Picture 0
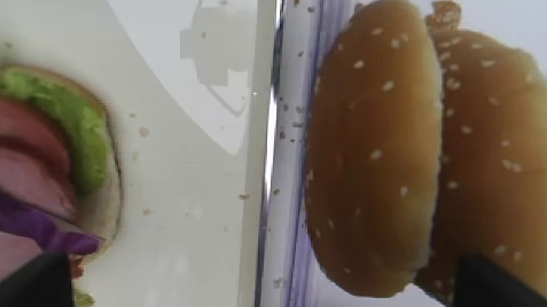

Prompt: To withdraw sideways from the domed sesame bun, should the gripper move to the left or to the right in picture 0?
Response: Left

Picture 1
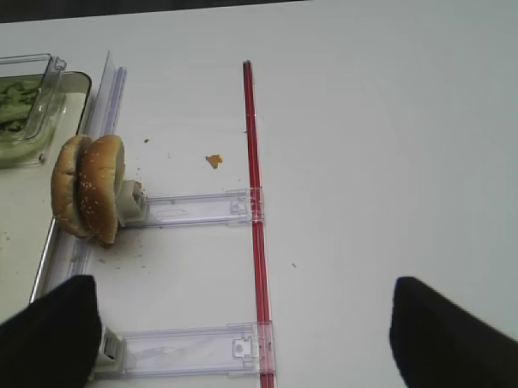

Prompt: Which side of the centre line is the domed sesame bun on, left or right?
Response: Left

